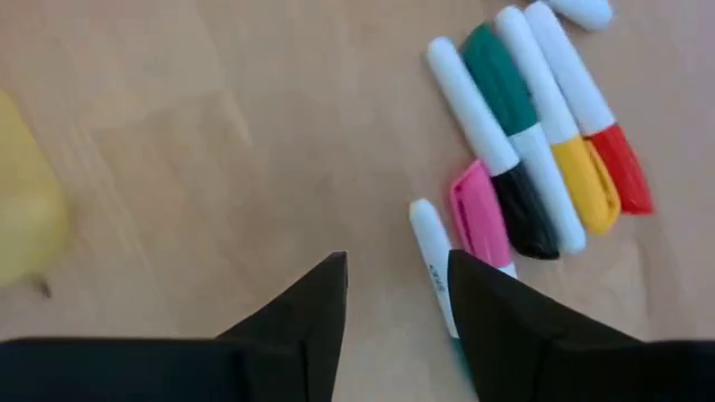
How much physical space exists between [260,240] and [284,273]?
0.56 inches

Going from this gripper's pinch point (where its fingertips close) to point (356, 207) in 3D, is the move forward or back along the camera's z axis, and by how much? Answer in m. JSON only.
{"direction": "forward", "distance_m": 0.022}

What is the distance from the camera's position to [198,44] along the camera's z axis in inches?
4.77

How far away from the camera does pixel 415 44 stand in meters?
0.131

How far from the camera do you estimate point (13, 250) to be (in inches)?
4.47

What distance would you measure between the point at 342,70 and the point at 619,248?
0.430 feet

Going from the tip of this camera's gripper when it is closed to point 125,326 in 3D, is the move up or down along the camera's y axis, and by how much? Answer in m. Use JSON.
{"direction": "down", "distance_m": 0.024}

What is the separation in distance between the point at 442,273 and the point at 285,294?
72mm

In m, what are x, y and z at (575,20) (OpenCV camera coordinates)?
(0.083, -0.070, 0.138)

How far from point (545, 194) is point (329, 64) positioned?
91mm

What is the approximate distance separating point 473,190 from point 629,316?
9.2 centimetres

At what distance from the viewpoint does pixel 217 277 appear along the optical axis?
126 millimetres

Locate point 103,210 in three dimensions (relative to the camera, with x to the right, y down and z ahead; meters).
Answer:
(-0.086, 0.002, 0.120)

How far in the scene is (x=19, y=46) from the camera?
0.376ft

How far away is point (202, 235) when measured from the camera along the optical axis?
125 mm

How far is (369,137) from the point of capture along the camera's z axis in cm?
13.1

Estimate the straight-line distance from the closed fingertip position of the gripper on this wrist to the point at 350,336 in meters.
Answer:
0.042

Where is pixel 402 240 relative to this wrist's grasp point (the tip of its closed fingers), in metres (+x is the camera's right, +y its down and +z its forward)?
(0.005, -0.005, 0.025)

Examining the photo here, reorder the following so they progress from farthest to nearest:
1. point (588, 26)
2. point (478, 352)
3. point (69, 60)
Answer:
point (588, 26)
point (69, 60)
point (478, 352)

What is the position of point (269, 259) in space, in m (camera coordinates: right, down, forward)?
(-0.032, 0.020, 0.128)

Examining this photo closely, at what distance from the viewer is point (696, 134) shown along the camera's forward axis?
14.8 cm

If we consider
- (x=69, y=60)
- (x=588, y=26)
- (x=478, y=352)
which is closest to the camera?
(x=478, y=352)

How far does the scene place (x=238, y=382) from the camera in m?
0.036

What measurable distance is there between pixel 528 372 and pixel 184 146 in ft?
0.386

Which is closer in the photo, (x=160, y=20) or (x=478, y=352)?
(x=478, y=352)
